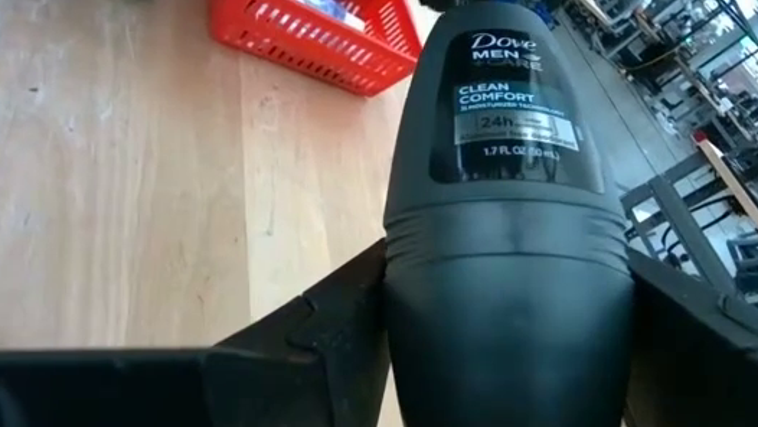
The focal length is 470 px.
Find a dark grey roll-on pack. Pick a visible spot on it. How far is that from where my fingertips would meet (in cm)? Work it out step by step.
Where the fingertips would meet: at (494, 256), depth ≈ 10.9 cm
Dark grey roll-on pack: at (502, 103), depth ≈ 8.6 cm
Ahead = object depth - fingertip depth = 8.6 - 10.9 = -2.3 cm
Right of the fingertips ≈ -0.1 cm
Down from the fingertips ≈ -3.2 cm
Straight-line distance = √(ahead² + right² + down²) = √((-2.3)² + (-0.1)² + (-3.2)²) = 3.9 cm
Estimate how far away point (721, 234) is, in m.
2.479
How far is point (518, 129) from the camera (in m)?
0.084
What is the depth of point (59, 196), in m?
0.181
